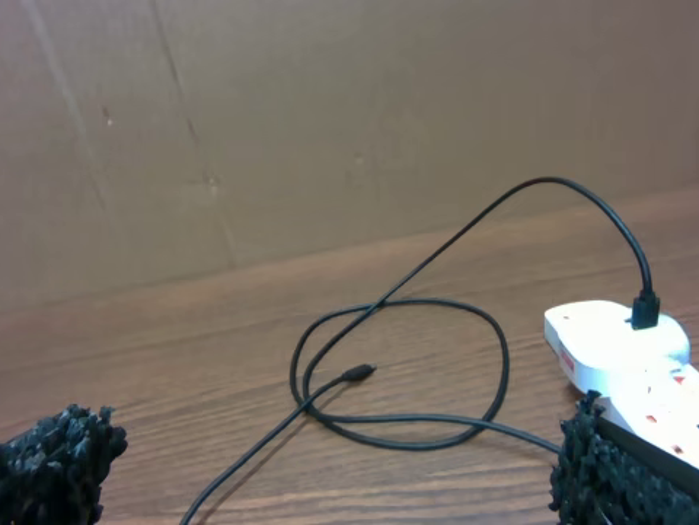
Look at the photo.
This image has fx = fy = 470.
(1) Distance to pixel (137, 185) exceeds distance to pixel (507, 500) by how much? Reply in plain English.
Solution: I'd say 332 mm.
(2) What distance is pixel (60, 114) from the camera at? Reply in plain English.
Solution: The depth is 565 mm.
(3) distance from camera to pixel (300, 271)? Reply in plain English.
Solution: I'd estimate 593 mm.
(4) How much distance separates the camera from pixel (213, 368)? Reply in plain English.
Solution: 444 mm from the camera.
